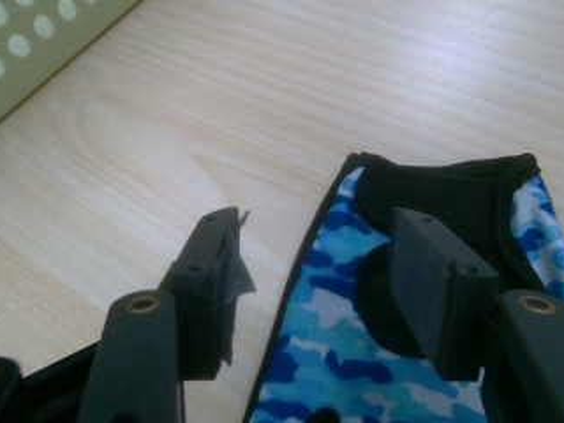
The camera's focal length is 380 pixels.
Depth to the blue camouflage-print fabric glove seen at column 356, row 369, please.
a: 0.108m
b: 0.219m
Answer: a
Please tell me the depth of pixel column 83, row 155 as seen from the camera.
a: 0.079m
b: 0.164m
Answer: b
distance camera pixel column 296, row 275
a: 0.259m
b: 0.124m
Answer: b
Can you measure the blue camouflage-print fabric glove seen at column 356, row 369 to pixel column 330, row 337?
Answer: 0.011m.
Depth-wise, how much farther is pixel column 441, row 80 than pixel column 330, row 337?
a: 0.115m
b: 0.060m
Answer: b
